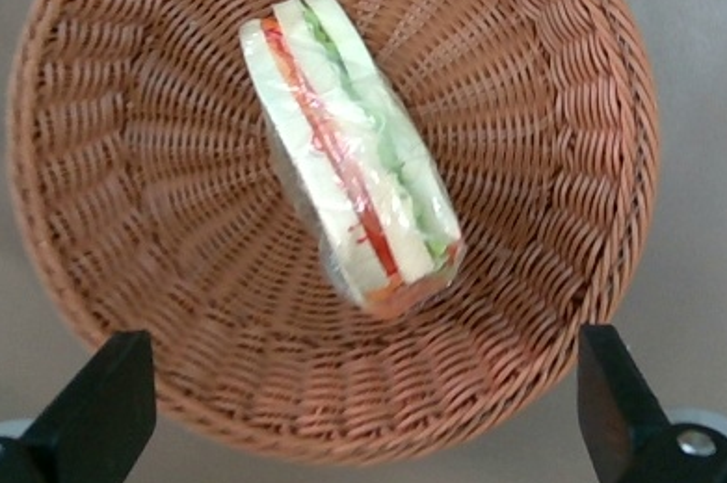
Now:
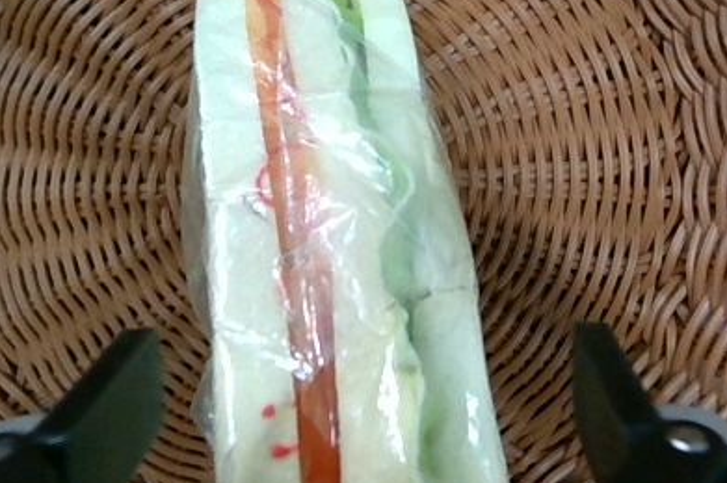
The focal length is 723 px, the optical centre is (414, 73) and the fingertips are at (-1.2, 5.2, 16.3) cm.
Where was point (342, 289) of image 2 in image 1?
[366, 173]
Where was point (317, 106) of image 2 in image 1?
[328, 98]
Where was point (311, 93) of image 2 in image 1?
[323, 93]
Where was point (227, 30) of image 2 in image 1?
[270, 76]
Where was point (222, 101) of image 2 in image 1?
[281, 112]
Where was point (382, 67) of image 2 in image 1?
[353, 68]
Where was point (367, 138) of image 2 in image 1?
[357, 105]
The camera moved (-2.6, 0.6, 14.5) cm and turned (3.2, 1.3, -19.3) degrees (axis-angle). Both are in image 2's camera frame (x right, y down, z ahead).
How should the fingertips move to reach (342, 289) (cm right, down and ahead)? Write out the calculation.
Match in image 1: (366, 173)
Lens distortion: small
With the camera's turn undone = (366, 173) rotated by (-3.2, -1.3, 19.3) degrees = (312, 189)
Parallax in y = 189 - 289 = -100 px
Pixels from centre = 189 - 73 = 116 px
Depth = (focal length * move down - pixels from centre * move ahead) / parallax = (723 * 0.6 - 116 * 14.5) / (-100) = (433.8 - 1682) / (-100) = -1248.2 / (-100) = 12.5 cm
Right of the camera = (x - centre x) * depth / focal length = (342 - 414) * 12.5 / 723 = -1.2 cm
Down from the camera = (y - centre y) * depth / focal length = (289 - 73) * 12.5 / 723 = 3.7 cm
From the fingertips = (right, down, depth) - fingertips = (-1.2, 3.7, 12.5) - (-1.2, 5.2, 16.3) = (0.0, -1.5, -3.8) cm
If I closed now, would that point be between the fingertips? no
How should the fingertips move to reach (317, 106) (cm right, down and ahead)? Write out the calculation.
Match in image 1: (328, 98)
Lens distortion: small
With the camera's turn undone = (328, 98) rotated by (-3.2, -1.3, 19.3) degrees = (301, 105)
Parallax in x = 301 - 317 = -16 px
Pixels from centre = 301 - 414 = -113 px
Depth = (focal length * move right - pixels from centre * move ahead) / parallax = (723 * (-2.6) - (-113) * 14.5) / (-16) = (-1879.8 - (-1638.5)) / (-16) = -241.3 / (-16) = 15.1 cm
Right of the camera = (x - centre x) * depth / focal length = (317 - 414) * 15.1 / 723 = -2.0 cm
Down from the camera = (y - centre y) * depth / focal length = (106 - 73) * 15.1 / 723 = 0.7 cm
From the fingertips = (right, down, depth) - fingertips = (-2.0, 0.7, 15.1) - (-1.2, 5.2, 16.3) = (-0.8, -4.5, -1.2) cm
If I closed now, would that point be between the fingertips? no
